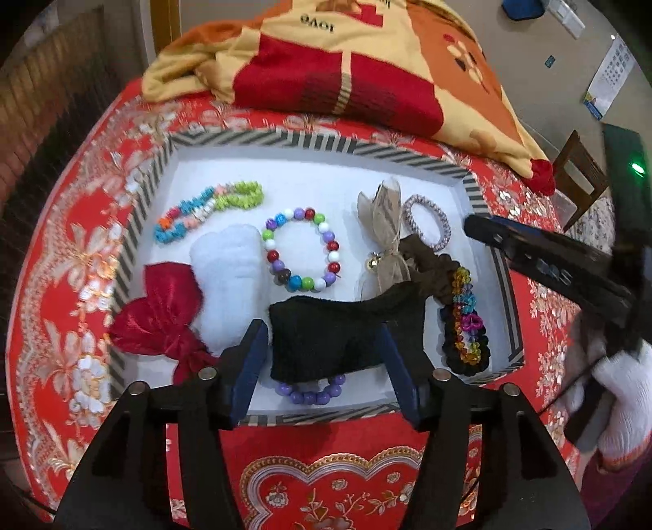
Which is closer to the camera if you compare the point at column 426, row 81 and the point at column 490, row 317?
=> the point at column 490, row 317
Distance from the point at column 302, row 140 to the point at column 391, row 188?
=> approximately 9.4 cm
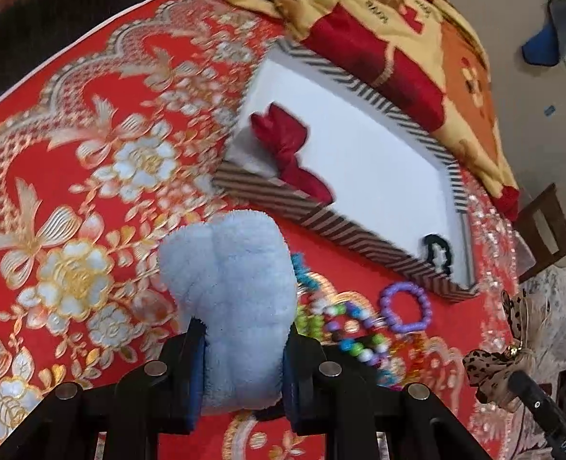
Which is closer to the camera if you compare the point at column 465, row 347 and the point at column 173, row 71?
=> the point at column 173, row 71
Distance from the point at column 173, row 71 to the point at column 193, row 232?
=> approximately 23.7 cm
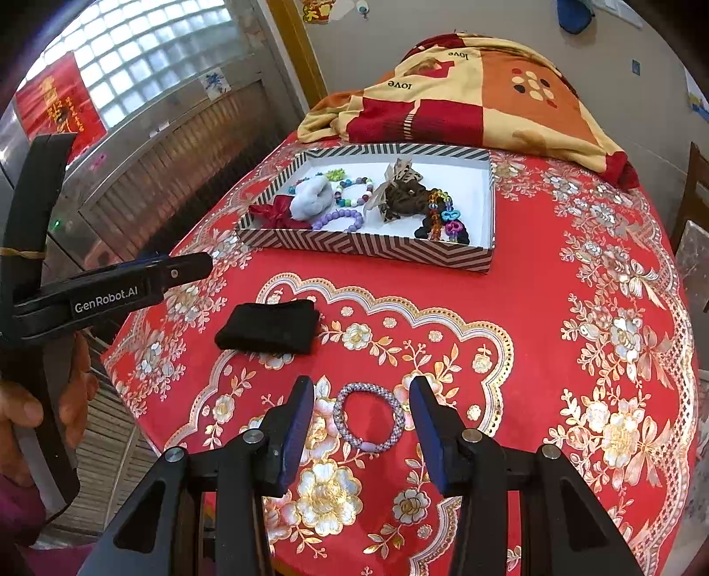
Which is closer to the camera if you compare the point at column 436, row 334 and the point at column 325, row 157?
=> the point at column 436, row 334
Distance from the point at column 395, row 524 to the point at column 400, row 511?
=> approximately 1.2 cm
